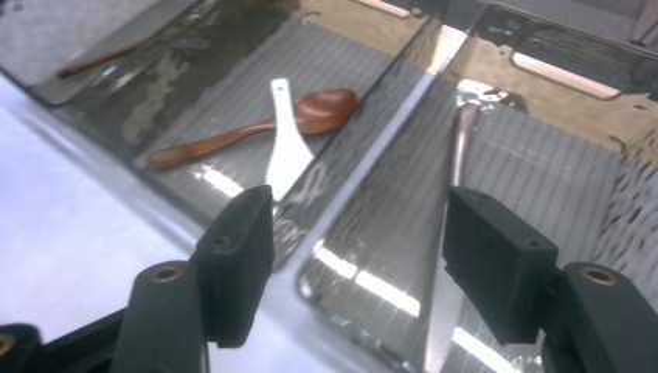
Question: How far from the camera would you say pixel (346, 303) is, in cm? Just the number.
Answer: 22.9

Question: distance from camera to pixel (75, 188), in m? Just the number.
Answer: 0.280

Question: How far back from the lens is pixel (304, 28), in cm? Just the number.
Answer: 36.0

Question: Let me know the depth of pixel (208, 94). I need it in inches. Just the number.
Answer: 12.4

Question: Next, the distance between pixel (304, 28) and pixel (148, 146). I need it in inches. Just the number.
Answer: 7.9

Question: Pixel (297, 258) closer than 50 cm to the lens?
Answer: Yep.

